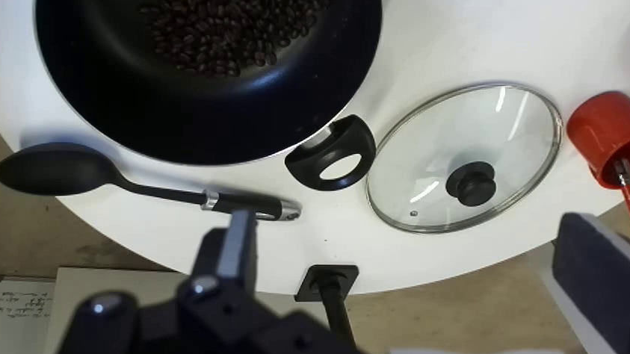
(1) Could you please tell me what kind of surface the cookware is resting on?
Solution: A white table with a curved edge
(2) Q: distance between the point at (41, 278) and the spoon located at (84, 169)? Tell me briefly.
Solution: Approximately 159.6 centimetres.
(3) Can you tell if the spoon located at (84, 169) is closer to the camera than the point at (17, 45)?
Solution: no
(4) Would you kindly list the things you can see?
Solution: I can see a black pan holding dark beans, a black spoon, a glass lid with a black knob, a red object, a black stand or post, some paper with writing and parts of the gripper.
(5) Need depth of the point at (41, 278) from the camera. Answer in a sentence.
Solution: The camera is 193.8 centimetres from the point at (41, 278).
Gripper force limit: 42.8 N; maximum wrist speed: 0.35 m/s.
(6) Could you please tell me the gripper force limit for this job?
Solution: The gripper force limit is 42.8 N.
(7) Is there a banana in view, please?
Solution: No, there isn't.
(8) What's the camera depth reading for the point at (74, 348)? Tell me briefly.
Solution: Close to 9.4 centimetres.
